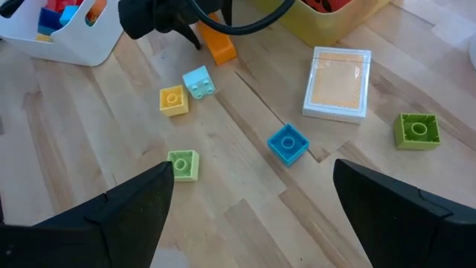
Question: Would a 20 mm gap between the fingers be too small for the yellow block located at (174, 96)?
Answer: yes

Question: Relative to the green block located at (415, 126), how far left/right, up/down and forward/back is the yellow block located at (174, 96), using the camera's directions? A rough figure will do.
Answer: 260 mm left, 40 mm up and 75 mm forward

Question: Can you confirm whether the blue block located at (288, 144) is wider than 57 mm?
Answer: no

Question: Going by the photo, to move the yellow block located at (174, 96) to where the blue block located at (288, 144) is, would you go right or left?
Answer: right

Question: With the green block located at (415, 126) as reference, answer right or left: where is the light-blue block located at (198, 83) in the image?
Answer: left

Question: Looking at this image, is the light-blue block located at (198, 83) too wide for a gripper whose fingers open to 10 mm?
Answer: yes

